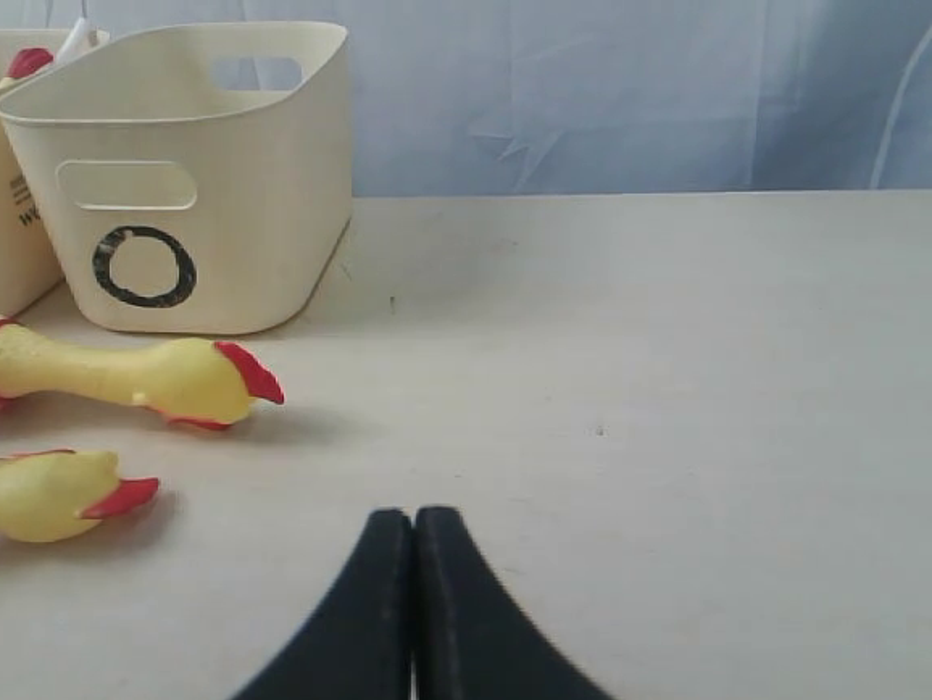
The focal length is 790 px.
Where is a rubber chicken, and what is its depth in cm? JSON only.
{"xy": [45, 495], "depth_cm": 34.4}
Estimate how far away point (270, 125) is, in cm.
43.7
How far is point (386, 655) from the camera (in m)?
0.078
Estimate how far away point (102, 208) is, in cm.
45.6
